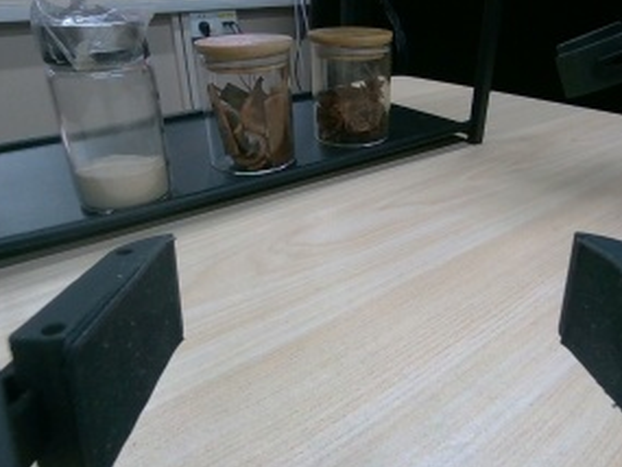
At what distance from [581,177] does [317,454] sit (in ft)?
0.98

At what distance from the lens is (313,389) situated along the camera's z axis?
0.17 metres

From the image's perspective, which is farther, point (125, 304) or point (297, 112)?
point (297, 112)

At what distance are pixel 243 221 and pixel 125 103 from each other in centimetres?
9.4

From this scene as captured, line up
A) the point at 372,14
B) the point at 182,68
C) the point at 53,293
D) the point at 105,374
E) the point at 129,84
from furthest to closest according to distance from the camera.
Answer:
1. the point at 182,68
2. the point at 372,14
3. the point at 129,84
4. the point at 53,293
5. the point at 105,374

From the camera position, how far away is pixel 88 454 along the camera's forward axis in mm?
67

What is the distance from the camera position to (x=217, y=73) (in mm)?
309

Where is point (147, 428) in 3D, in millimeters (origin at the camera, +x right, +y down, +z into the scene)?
(-55, 66, 163)

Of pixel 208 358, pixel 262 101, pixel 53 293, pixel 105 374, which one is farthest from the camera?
pixel 262 101

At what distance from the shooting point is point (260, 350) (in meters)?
0.19

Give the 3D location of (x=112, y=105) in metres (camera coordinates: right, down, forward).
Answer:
(-0.107, -0.069, 0.259)

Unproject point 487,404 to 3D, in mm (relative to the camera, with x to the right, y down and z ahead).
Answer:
(62, 60, 165)

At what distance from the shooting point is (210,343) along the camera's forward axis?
0.20 m

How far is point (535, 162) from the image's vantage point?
37.2cm

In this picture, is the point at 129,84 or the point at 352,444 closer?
the point at 352,444

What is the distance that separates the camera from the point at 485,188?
1.079 feet

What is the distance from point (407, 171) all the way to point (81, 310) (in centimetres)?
32.0

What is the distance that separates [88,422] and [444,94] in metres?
0.60

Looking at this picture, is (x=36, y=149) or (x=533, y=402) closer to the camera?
(x=533, y=402)

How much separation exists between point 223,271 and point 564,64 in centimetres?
20.8

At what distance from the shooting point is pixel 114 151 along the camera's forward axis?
27.0 centimetres

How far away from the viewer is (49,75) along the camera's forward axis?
0.26 metres

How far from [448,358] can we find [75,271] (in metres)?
0.19
